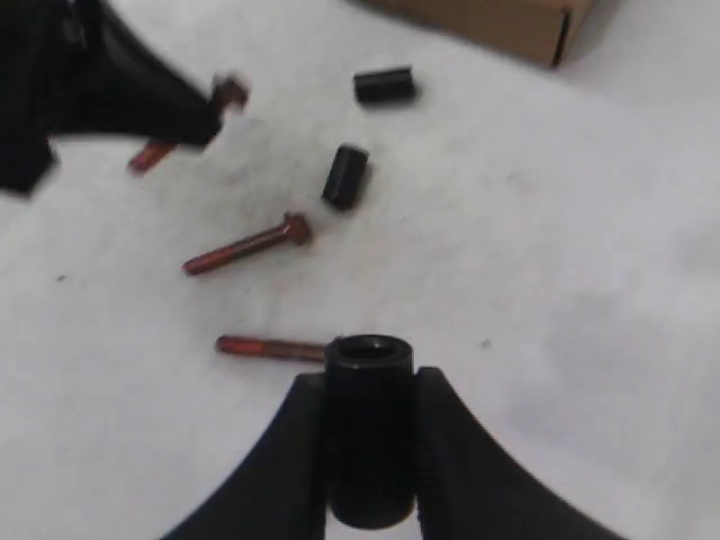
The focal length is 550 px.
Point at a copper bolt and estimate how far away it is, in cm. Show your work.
Location: (296, 231)
Endpoints: (195, 257), (308, 224)
Apparent size = sqrt((308 - 195)^2 + (257 - 224)^2) = 118 px
True size ≈ 6.0 cm
Depth = focal length * true size / apparent size = 550 * 6.0 / 118 = 28.0 cm
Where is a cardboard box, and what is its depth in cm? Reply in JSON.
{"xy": [531, 28], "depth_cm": 25.7}
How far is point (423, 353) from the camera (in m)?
0.248
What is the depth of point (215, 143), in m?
0.291
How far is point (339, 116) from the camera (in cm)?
28.2
